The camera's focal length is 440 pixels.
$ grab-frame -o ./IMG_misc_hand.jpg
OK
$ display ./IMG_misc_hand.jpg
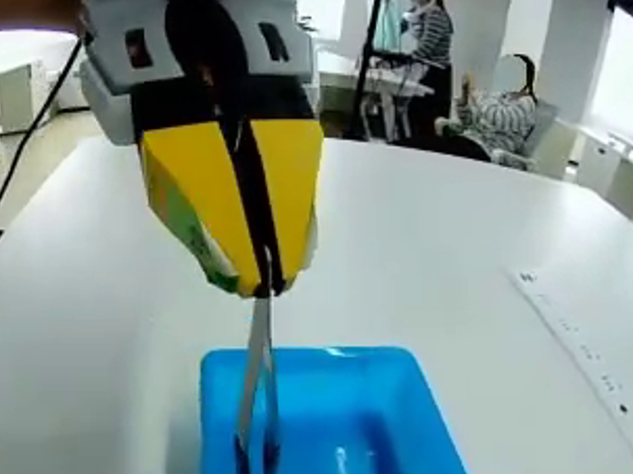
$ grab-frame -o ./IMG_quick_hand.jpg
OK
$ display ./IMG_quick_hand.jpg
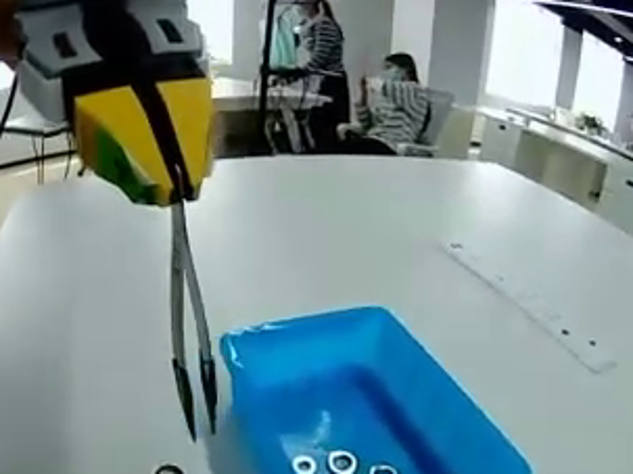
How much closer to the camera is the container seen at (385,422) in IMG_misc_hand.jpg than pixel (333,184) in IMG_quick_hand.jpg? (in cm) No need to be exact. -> 52 centimeters.
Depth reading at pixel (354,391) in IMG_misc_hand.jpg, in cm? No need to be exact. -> 25 centimeters.
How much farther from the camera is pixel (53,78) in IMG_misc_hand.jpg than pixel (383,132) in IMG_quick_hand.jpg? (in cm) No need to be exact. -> 135 centimeters.
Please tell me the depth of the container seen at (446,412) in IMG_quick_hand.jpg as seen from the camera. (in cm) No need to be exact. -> 24 centimeters.
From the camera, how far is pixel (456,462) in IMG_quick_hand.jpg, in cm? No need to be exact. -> 23 centimeters.
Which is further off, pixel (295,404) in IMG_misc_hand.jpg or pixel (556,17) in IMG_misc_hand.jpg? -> Pixel (556,17) in IMG_misc_hand.jpg.
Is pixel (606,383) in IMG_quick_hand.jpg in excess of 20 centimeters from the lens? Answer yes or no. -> Yes.
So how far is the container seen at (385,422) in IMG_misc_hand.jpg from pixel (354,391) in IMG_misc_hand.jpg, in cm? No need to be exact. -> 3 centimeters.
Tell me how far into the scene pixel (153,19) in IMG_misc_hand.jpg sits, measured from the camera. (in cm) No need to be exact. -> 13 centimeters.
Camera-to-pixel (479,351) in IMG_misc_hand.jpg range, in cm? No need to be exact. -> 34 centimeters.
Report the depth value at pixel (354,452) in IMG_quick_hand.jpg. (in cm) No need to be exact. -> 25 centimeters.
